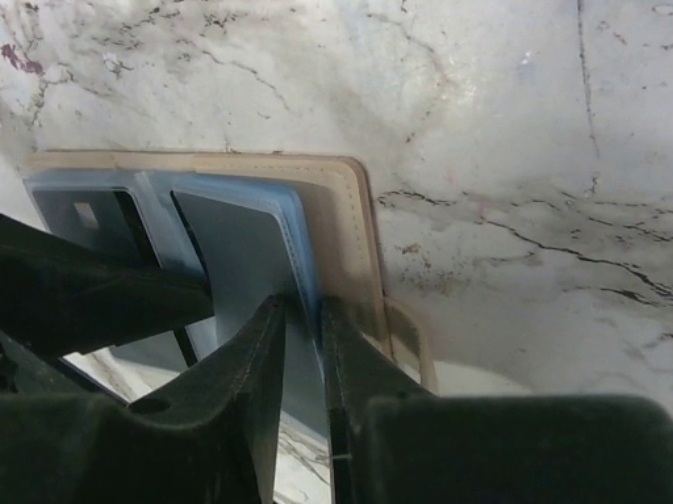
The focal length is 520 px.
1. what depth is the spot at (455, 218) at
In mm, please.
120 millimetres
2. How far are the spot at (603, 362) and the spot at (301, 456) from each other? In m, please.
0.145 metres
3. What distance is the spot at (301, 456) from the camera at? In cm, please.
22.4 centimetres
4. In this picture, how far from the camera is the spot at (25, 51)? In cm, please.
18.0 centimetres
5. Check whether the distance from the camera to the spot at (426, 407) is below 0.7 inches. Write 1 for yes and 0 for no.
0
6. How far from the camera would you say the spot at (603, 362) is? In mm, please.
118 millimetres
